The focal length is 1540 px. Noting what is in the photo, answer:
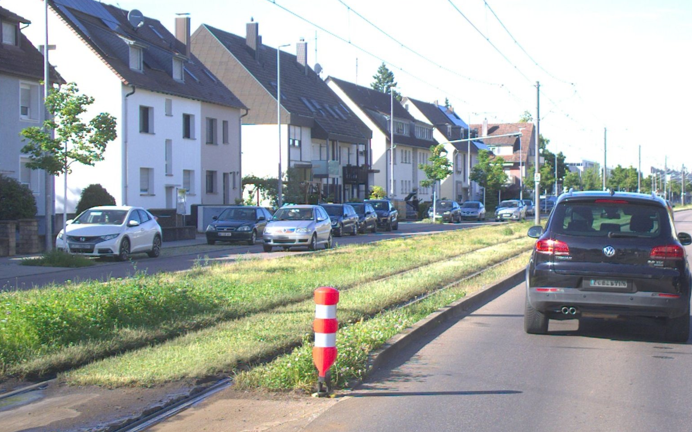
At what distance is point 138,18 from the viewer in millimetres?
79070

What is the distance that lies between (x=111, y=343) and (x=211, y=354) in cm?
114

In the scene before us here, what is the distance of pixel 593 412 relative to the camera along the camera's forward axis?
11322 millimetres

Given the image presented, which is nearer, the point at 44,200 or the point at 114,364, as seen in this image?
the point at 114,364

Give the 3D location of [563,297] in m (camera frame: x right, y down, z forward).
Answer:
(2.31, 0.85, 16.25)

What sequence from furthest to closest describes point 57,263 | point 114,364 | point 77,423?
1. point 57,263
2. point 114,364
3. point 77,423

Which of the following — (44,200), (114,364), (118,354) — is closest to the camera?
(114,364)

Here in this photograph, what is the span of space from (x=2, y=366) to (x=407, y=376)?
3441mm

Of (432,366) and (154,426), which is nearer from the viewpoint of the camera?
(154,426)

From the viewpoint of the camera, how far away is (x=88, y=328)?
14695 mm

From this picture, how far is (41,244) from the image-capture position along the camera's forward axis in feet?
145

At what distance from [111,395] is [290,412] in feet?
4.94

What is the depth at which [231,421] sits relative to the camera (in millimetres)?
10475

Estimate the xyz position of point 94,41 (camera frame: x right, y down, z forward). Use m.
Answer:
(-11.20, -7.71, 68.52)

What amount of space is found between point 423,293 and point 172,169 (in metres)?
50.9

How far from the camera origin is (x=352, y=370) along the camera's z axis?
12404 mm

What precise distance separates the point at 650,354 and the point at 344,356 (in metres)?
4.61

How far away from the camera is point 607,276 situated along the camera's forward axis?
53.1 ft

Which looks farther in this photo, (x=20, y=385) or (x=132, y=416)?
(x=20, y=385)

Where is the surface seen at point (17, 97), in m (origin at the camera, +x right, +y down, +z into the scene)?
(-12.00, -4.32, 56.25)

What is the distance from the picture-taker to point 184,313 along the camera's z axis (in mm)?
17498

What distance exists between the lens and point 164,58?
252 ft

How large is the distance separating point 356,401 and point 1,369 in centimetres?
300
